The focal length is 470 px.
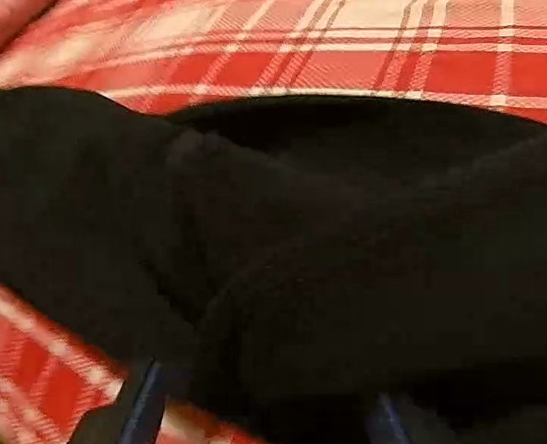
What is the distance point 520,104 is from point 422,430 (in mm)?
127

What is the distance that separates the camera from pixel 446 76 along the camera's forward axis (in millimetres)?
178

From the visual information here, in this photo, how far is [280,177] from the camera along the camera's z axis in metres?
0.159

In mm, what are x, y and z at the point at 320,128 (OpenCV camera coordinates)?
(19, -37, 183)

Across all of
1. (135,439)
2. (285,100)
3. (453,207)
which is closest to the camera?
(135,439)

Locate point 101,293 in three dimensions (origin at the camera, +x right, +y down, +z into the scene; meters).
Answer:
(-0.071, 0.029, 0.182)

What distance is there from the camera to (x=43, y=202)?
0.748 ft

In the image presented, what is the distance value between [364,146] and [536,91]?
73mm

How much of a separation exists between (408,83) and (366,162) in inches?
1.83

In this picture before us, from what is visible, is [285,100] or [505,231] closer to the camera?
[505,231]

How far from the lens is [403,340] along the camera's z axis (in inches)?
4.02

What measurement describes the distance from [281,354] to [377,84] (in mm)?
130

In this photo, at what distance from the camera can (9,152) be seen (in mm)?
267

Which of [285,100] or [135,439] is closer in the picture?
[135,439]

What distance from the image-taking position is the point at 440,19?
0.206m

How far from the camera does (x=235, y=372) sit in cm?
12.2

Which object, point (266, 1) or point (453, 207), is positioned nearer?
point (453, 207)

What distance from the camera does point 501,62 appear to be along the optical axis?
17.0 centimetres

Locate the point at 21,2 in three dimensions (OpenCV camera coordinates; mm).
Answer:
(-420, -378, 643)

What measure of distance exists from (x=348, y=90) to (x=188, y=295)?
112 mm

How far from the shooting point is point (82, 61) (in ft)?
1.173

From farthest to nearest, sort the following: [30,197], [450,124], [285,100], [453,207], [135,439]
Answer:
[30,197] → [285,100] → [450,124] → [453,207] → [135,439]

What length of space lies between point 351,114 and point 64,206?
145mm
